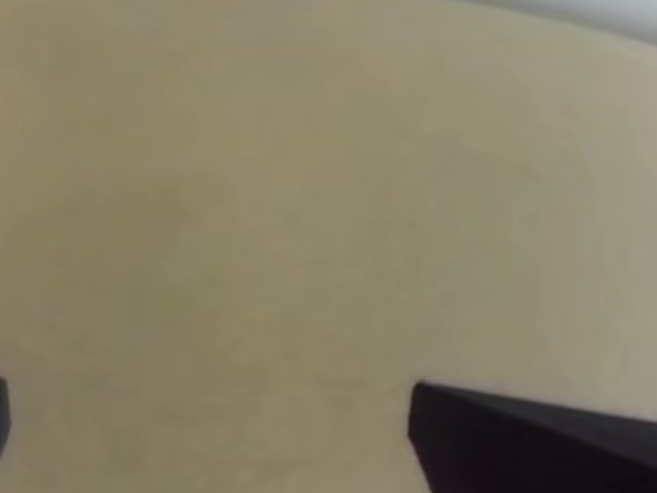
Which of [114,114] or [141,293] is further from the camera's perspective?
[114,114]

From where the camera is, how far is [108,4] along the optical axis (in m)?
0.411

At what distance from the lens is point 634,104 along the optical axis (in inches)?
16.88

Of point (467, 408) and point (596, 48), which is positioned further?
point (596, 48)

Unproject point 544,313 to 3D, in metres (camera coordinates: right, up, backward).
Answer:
(0.110, -0.033, -0.333)

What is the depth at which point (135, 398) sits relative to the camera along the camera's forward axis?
28.0 centimetres

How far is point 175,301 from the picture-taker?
1.009ft

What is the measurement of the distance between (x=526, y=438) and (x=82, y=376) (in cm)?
24.1

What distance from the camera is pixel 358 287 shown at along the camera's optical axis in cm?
32.5

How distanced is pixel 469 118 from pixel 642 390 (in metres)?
0.183

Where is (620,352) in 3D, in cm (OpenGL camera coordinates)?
(15.1, -5.4, -32.6)

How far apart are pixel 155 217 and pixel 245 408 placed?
0.107 metres

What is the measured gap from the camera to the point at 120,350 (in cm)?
29.0

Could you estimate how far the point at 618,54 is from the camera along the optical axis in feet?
1.502

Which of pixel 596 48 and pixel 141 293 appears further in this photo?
pixel 596 48

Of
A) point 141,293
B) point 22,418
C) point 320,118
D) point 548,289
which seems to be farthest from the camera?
point 320,118

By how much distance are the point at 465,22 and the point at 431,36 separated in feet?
0.109

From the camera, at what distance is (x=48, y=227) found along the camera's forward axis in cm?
31.8

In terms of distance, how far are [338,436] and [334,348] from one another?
41 millimetres

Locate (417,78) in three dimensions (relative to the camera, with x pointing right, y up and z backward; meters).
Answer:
(0.056, 0.101, -0.407)

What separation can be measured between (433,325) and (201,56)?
209mm

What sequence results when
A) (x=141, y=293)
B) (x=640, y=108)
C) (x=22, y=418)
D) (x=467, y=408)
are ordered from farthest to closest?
(x=640, y=108)
(x=141, y=293)
(x=22, y=418)
(x=467, y=408)

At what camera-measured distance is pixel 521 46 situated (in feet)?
1.445
